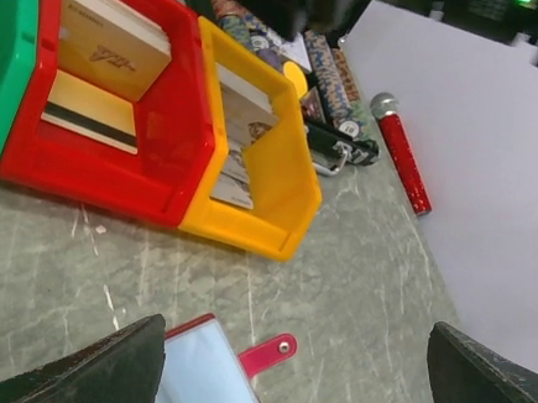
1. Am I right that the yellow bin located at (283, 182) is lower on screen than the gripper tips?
No.
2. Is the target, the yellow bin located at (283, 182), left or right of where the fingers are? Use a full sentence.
Relative to the gripper, the yellow bin located at (283, 182) is on the left.
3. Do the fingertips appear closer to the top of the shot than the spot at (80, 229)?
No.
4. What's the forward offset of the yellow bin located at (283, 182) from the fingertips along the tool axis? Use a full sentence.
Only counting the approach direction, the yellow bin located at (283, 182) is forward of the fingertip plane by 28.2 centimeters.
